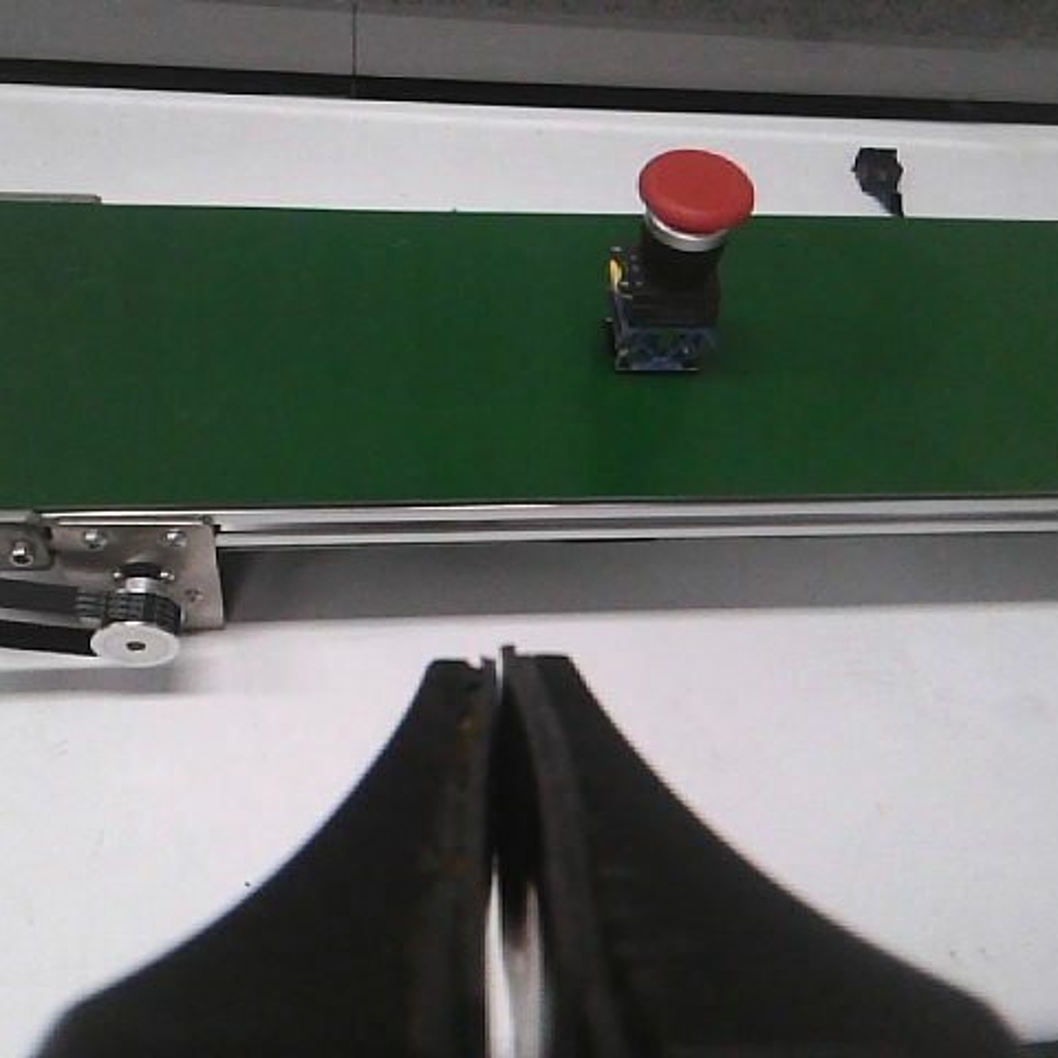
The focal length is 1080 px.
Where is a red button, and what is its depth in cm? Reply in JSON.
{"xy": [699, 192], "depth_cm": 34.8}
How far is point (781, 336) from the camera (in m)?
0.416
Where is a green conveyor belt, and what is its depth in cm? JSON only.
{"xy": [54, 353], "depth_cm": 37.8}
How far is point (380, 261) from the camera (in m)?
0.422
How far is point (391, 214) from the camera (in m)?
0.439
